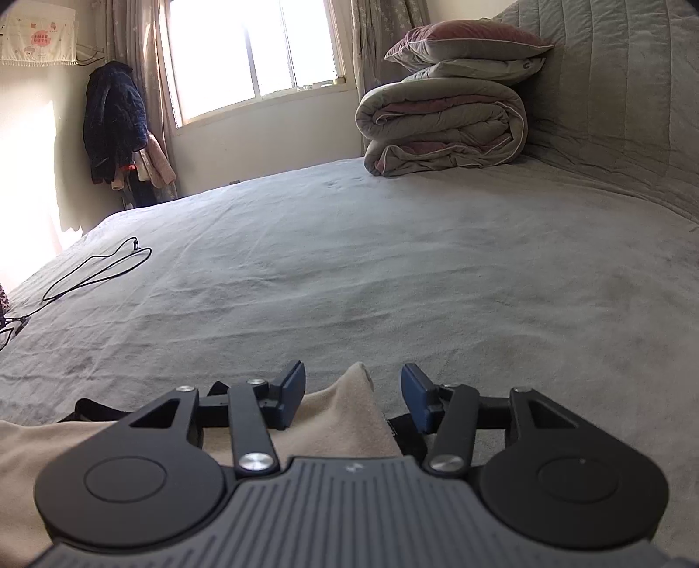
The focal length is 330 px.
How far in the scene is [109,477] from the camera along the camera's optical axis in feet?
0.131

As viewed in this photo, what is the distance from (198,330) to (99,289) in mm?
376

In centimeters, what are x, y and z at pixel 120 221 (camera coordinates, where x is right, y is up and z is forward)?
(-103.6, 30.6, 116.0)

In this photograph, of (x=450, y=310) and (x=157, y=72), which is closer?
(x=450, y=310)

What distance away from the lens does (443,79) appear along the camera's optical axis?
28.27 inches

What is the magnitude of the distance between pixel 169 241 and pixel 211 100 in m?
2.051

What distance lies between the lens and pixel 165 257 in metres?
0.574

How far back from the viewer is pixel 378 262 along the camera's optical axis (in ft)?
1.231

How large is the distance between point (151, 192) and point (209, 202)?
1530 mm

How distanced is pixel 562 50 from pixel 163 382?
1.114 metres

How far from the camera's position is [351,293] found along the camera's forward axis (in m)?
0.326

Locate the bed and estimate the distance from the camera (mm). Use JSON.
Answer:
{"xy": [349, 261], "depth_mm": 393}

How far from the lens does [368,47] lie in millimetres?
1707

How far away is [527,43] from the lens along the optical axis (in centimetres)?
61.9

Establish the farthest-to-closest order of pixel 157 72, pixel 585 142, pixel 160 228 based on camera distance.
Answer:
pixel 157 72 → pixel 160 228 → pixel 585 142

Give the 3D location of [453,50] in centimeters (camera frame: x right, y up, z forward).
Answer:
(27.4, 64.8, 66.7)

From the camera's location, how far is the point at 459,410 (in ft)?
0.262

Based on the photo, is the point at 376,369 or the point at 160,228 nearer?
the point at 376,369
